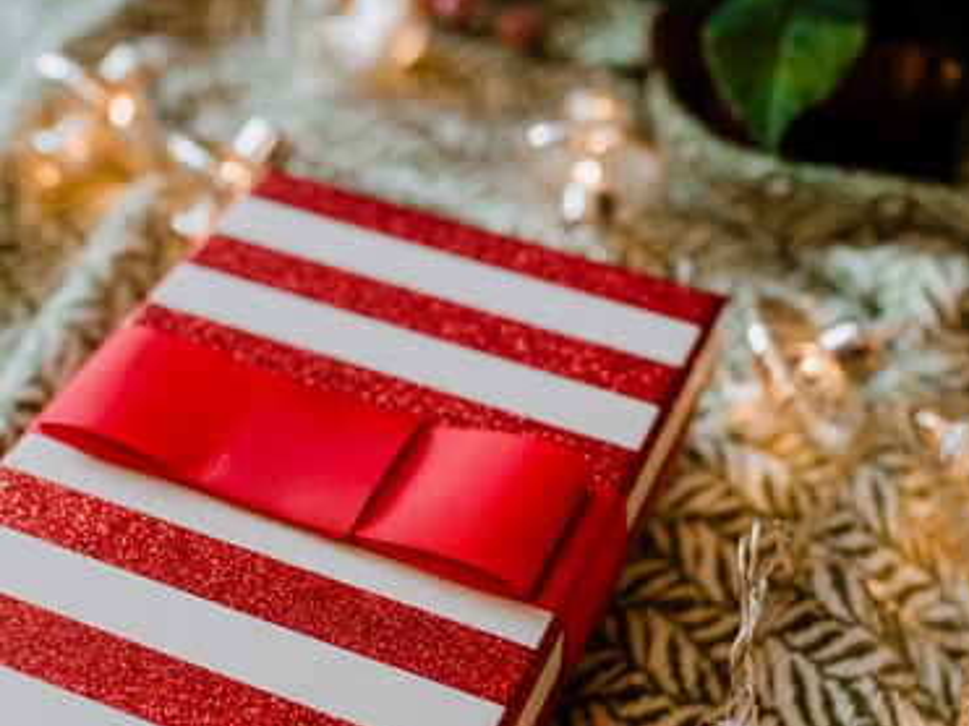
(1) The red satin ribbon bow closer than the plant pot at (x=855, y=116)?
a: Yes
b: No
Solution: a
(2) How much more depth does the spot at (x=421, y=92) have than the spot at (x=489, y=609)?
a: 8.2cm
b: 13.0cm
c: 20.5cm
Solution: c
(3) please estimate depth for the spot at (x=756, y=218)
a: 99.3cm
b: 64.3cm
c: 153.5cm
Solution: b
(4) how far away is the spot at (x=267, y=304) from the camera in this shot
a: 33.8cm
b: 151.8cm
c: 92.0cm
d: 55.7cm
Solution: d
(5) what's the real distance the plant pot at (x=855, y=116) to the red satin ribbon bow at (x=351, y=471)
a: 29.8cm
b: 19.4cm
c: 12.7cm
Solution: b
